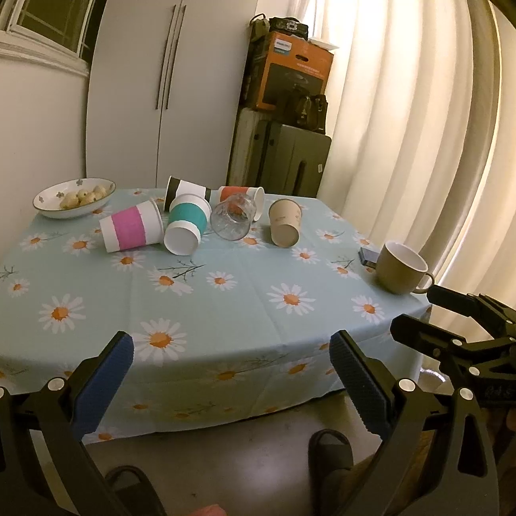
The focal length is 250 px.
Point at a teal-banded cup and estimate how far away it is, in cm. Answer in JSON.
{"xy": [191, 212], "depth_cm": 37.3}
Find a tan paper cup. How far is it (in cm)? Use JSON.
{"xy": [285, 214], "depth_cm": 44.4}
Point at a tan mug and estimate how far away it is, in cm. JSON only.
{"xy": [400, 269], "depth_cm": 34.7}
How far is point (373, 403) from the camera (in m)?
0.066
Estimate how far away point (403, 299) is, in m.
0.373
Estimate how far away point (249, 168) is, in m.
1.432
